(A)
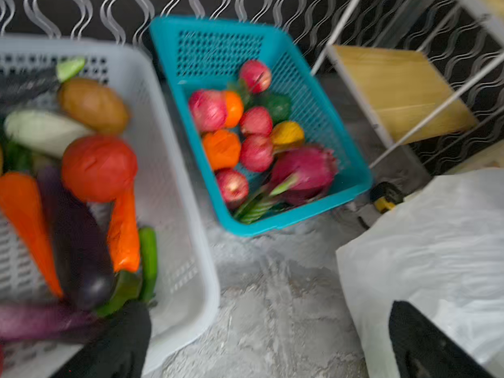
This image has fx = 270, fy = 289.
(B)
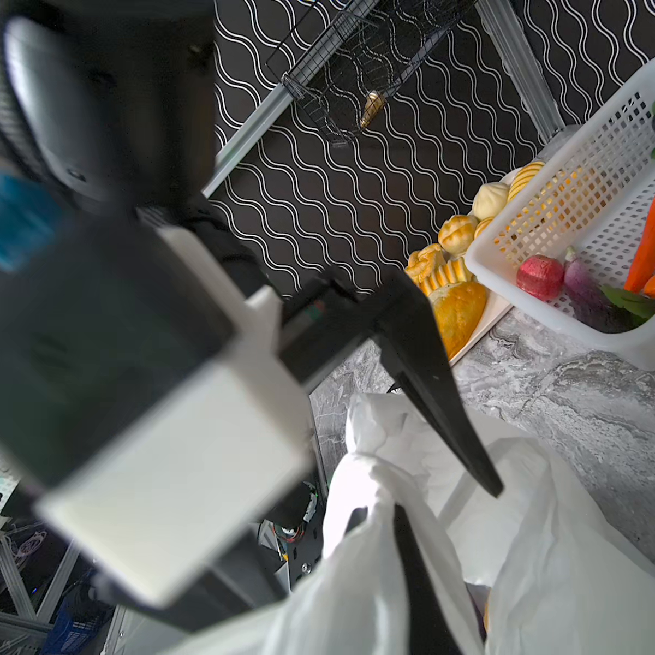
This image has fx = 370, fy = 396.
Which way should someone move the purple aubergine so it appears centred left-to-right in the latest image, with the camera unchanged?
Left
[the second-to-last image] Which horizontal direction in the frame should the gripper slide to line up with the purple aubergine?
Left
